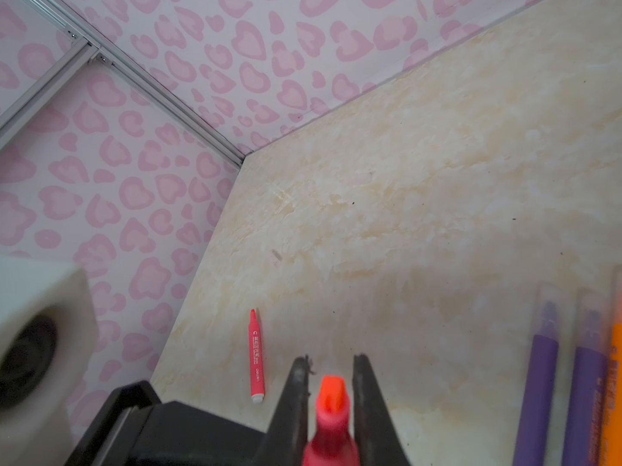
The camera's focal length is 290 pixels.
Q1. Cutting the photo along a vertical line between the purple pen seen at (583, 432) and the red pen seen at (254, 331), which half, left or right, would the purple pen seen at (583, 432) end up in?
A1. right

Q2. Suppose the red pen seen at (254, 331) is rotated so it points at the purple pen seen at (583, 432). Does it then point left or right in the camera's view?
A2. right

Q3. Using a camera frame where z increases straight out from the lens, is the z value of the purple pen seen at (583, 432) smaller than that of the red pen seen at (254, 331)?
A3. yes

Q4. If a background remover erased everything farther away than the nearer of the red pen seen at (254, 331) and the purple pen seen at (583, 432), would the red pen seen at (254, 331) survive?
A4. no

